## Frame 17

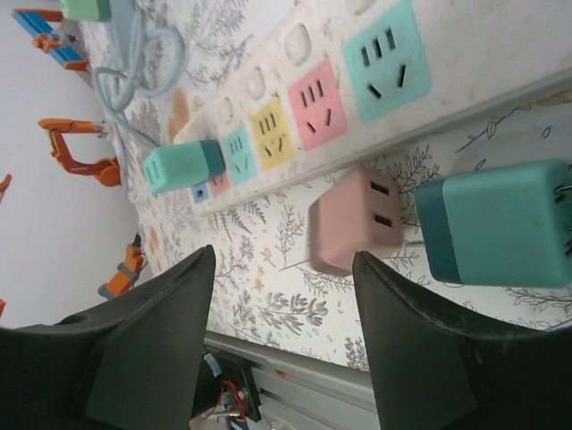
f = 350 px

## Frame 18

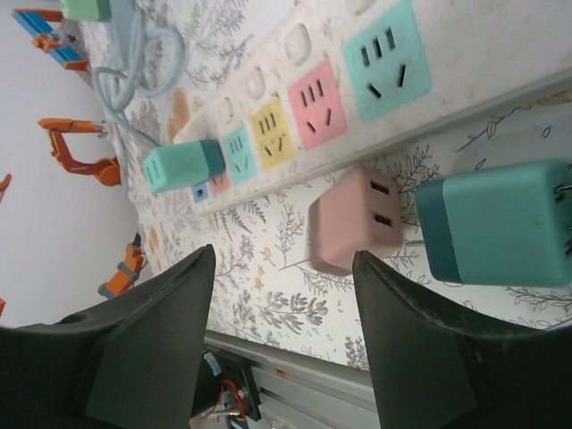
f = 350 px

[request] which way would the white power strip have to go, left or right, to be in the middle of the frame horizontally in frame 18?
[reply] left
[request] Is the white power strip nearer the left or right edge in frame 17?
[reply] right
